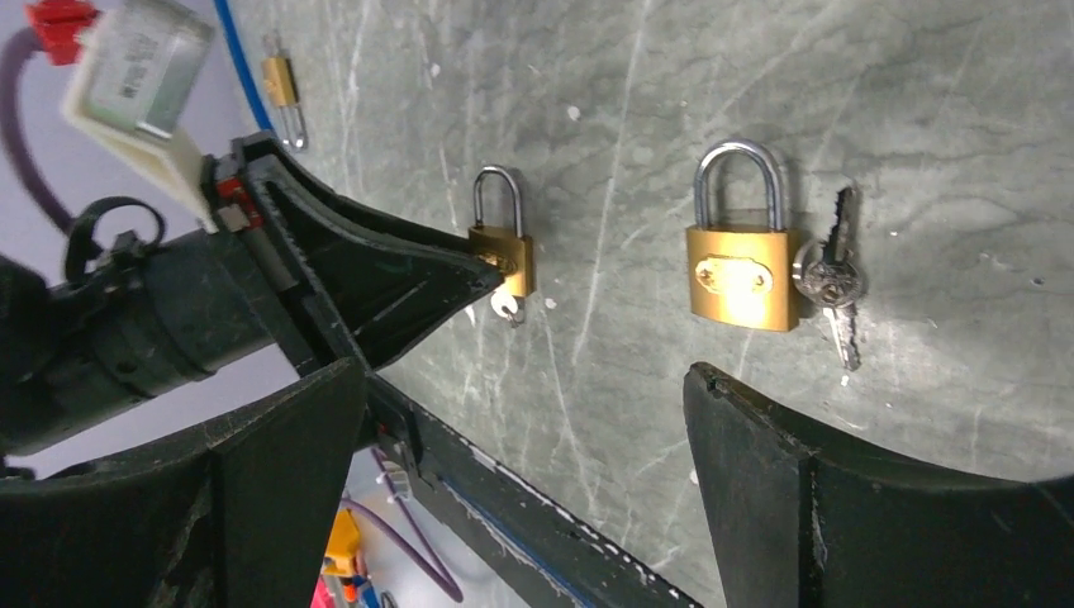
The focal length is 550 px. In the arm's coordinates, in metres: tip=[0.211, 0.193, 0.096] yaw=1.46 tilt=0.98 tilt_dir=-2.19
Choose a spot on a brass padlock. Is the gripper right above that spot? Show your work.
Brass padlock: pixel (744, 297)
Spot straight below the gripper: (697, 299)
Offset right in the image ≈ 0.017 m
Offset up in the image ≈ 0.007 m
Image right, in the arm's axes = (cos(yaw), sin(yaw)) = (cos(1.46), sin(1.46)) = (0.111, 0.994)
Image up, in the arm's axes = (-sin(yaw), cos(yaw)) = (-0.994, 0.111)
Move = offset right × image right + offset up × image up = 0.017 × (0.111, 0.994) + 0.007 × (-0.994, 0.111) = (-0.005, 0.018) m
Goal = tip + move = (0.211, 0.193) + (-0.005, 0.018) = (0.206, 0.211) m
Length of the move = √((-0.005)² + 0.018²) = 0.019 m
Lined up (within 0.02 m)? 0.019 < 0.02, so yes
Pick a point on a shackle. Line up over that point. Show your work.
Shackle: pixel (732, 146)
Spot straight below the gripper: (697, 299)
Offset right in the image ≈ 0.003 m
Offset up in the image ≈ 0.052 m
Image right, in the arm's axes = (cos(yaw), sin(yaw)) = (cos(1.46), sin(1.46)) = (0.111, 0.994)
Image up, in the arm's axes = (-sin(yaw), cos(yaw)) = (-0.994, 0.111)
Move = offset right × image right + offset up × image up = 0.003 × (0.111, 0.994) + 0.052 × (-0.994, 0.111) = (-0.051, 0.009) m
Goal = tip + move = (0.211, 0.193) + (-0.051, 0.009) = (0.160, 0.202) m
Length of the move = √((-0.051)² + 0.009²) = 0.052 m
Already lined up (within 0.02 m)? 0.052 ≥ 0.02, so no
